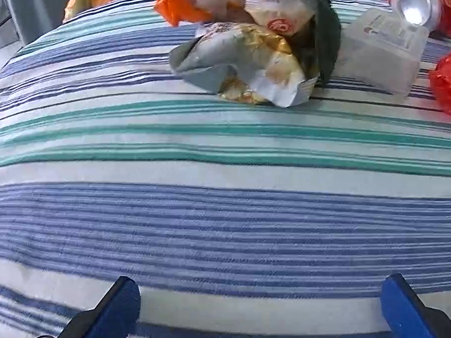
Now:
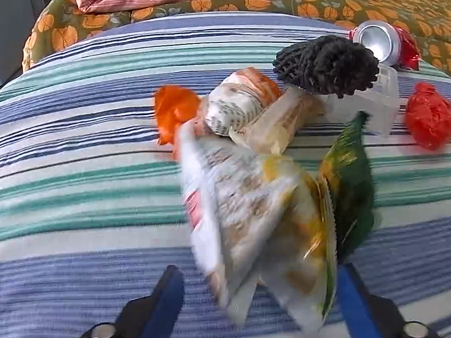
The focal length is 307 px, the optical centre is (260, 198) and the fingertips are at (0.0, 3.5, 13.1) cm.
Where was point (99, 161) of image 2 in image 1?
[89, 102]
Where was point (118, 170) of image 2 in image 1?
[101, 109]
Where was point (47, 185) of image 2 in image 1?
[41, 122]
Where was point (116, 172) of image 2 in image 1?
[99, 112]
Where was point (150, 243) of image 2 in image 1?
[106, 177]
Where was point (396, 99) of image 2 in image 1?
[419, 55]
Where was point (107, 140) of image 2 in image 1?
[103, 84]
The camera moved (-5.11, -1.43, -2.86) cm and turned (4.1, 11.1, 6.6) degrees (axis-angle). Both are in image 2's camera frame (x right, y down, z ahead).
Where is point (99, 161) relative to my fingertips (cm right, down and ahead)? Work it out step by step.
In image 1: (89, 102)
Lens distortion: too large to triangulate
Estimated depth ≈ 19.4 cm
Right of the camera ≈ -11.4 cm
Down from the camera ≈ -2.6 cm
From the fingertips = (right, down, depth) - fingertips = (-11.4, -2.6, 19.4) - (0.0, 3.5, 13.1) = (-11.4, -6.1, 6.3) cm
Would the fingertips close on that exact spot? no
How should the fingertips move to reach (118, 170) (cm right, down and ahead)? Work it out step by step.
In image 1: (101, 109)
Lens distortion: too large to triangulate
Estimated depth ≈ 19.0 cm
Right of the camera ≈ -9.5 cm
Down from the camera ≈ -1.9 cm
From the fingertips = (right, down, depth) - fingertips = (-9.5, -1.9, 19.0) - (0.0, 3.5, 13.1) = (-9.5, -5.4, 5.9) cm
Would the fingertips close on that exact spot? no
